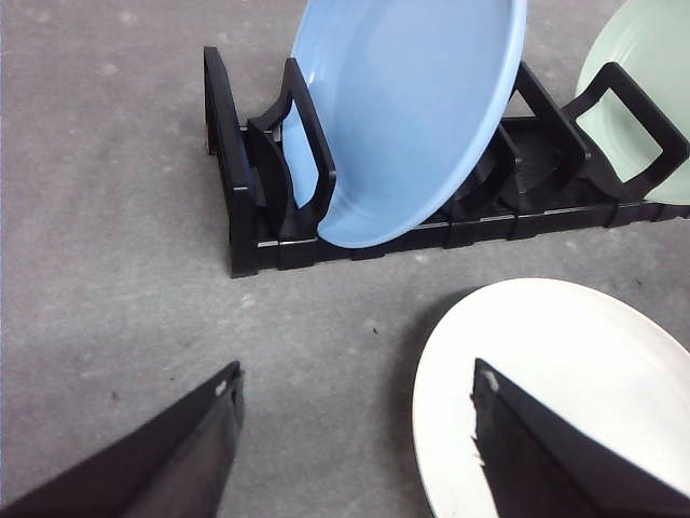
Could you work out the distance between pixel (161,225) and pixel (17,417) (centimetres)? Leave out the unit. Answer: 13.2
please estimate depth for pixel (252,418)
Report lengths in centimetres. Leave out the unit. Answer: 26.0
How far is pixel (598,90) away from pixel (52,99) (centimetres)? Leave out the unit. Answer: 43.1
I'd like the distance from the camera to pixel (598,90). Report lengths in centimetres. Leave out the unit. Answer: 41.7
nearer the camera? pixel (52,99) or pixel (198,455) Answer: pixel (198,455)
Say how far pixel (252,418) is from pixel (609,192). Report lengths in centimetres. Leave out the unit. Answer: 32.1
